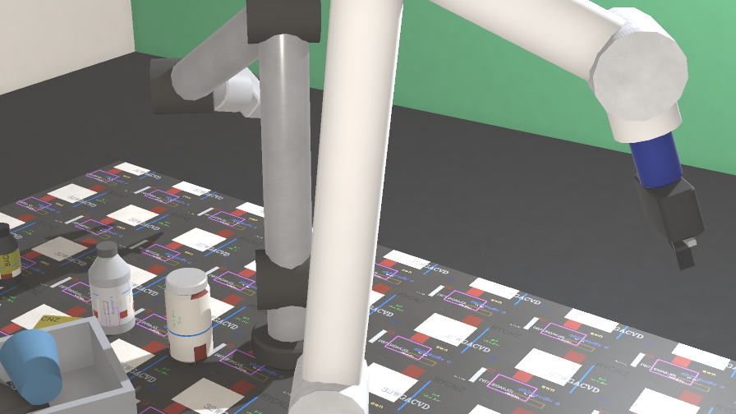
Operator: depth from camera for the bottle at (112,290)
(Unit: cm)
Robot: Maybe 144 centimeters.
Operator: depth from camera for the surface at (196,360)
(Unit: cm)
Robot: Maybe 140 centimeters.
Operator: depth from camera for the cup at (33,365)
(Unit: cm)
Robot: Maybe 124 centimeters.
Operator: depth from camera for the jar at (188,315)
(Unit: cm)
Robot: Maybe 137 centimeters.
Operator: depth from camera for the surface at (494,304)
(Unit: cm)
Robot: Maybe 158 centimeters.
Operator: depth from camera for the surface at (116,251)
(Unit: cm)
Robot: Maybe 145 centimeters.
